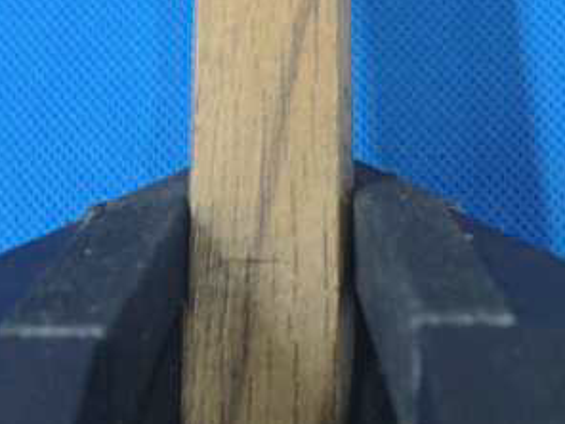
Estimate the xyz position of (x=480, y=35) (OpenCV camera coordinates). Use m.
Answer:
(0.029, -0.025, 0.178)

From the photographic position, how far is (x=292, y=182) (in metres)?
0.132

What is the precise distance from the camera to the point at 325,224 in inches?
5.16

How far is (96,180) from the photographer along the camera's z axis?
0.180m

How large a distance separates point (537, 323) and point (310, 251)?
0.148 feet

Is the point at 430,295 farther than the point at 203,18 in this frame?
No

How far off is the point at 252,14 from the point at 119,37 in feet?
0.177

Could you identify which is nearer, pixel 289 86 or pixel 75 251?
pixel 75 251

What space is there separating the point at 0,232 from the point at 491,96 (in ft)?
0.239

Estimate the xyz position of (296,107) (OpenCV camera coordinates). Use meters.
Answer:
(0.002, -0.011, 0.133)

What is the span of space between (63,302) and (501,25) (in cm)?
10.2

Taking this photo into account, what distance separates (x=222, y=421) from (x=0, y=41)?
82 mm

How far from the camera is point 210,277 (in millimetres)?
132

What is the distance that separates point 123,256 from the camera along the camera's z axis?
10.8 centimetres

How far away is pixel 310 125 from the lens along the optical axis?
0.133 metres

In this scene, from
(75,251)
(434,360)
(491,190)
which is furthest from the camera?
(491,190)

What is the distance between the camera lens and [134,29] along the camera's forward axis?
18.4 cm

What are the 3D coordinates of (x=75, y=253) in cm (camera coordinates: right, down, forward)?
(-1.8, 0.4, 11.0)

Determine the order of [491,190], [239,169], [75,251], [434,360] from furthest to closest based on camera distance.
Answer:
1. [491,190]
2. [239,169]
3. [75,251]
4. [434,360]

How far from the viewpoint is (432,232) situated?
0.115m

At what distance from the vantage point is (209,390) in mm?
131

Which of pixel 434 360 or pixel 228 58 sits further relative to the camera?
pixel 228 58
